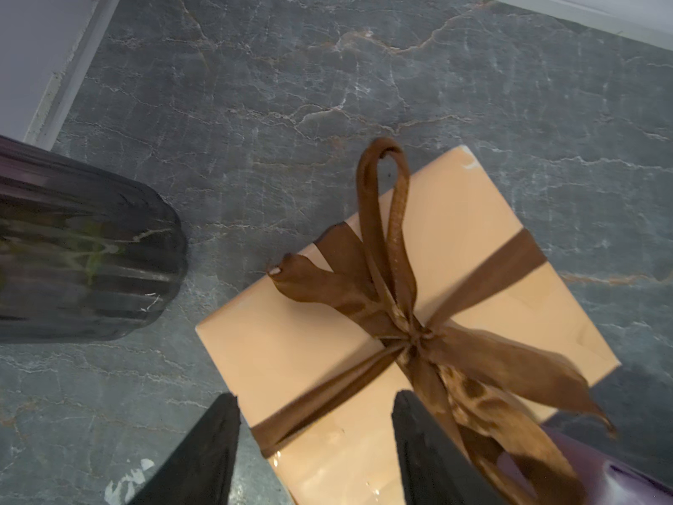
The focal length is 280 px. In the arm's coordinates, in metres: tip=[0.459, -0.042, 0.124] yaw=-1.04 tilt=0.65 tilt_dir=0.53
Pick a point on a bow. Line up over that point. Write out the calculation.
Bow: pixel (406, 337)
Spot straight below the gripper: (310, 375)
Error right in the picture ≈ 0.046 m
Error up in the picture ≈ 0.018 m
Picture right, in the arm's axes = (cos(yaw), sin(yaw)) = (cos(-1.04), sin(-1.04)) = (0.506, -0.862)
Picture up, in the arm's axes = (-sin(yaw), cos(yaw)) = (0.862, 0.506)
Move = error right × picture right + error up × picture up = 0.046 × (0.506, -0.862) + 0.018 × (0.862, 0.506) = (0.039, -0.031) m
New position = tip + move = (0.459, -0.042) + (0.039, -0.031) = (0.498, -0.073) m
Length of the move = √(0.039² + (-0.031)²) = 0.050 m
Lined up before moving (within 0.02 m)? 0.050 ≥ 0.02, so no
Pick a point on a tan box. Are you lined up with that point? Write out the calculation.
Tan box: pixel (287, 349)
Spot straight below the gripper: (310, 375)
Error right in the picture ≈ -0.011 m
Error up in the picture ≈ 0.011 m
Picture right, in the arm's axes = (cos(yaw), sin(yaw)) = (cos(-1.04), sin(-1.04)) = (0.506, -0.862)
Picture up, in the arm's axes = (-sin(yaw), cos(yaw)) = (0.862, 0.506)
Move = error right × picture right + error up × picture up = -0.011 × (0.506, -0.862) + 0.011 × (0.862, 0.506) = (0.004, 0.015) m
New position = tip + move = (0.459, -0.042) + (0.004, 0.015) = (0.463, -0.027) m
Length of the move = √(0.004² + 0.015²) = 0.016 m
Lined up (within 0.02 m)? 0.016 < 0.02, so yes
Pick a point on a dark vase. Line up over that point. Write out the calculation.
Dark vase: pixel (33, 262)
Spot straight below the gripper: (310, 375)
Error right in the picture ≈ -0.113 m
Error up in the picture ≈ 0.049 m
Picture right, in the arm's axes = (cos(yaw), sin(yaw)) = (cos(-1.04), sin(-1.04)) = (0.506, -0.862)
Picture up, in the arm's axes = (-sin(yaw), cos(yaw)) = (0.862, 0.506)
Move = error right × picture right + error up × picture up = -0.113 × (0.506, -0.862) + 0.049 × (0.862, 0.506) = (-0.015, 0.122) m
New position = tip + move = (0.459, -0.042) + (-0.015, 0.122) = (0.444, 0.080) m
Length of the move = √((-0.015)² + 0.122²) = 0.123 m
Lined up before moving (within 0.02 m)? 0.123 ≥ 0.02, so no
